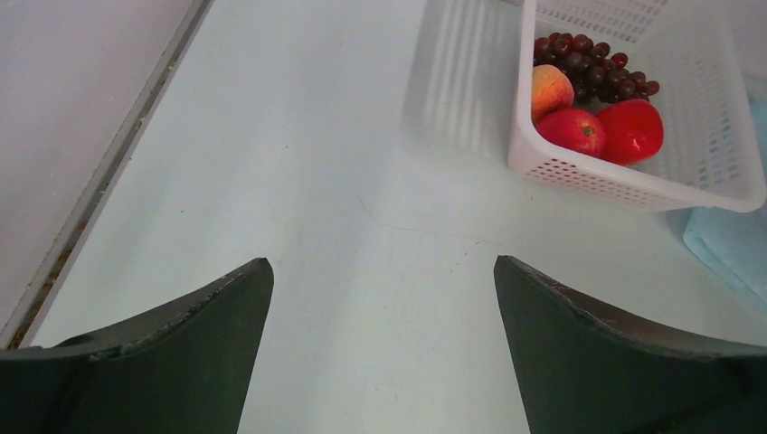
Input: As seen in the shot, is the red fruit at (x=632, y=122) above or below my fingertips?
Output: above
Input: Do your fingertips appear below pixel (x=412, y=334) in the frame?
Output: no
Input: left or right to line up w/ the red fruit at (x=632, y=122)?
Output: right
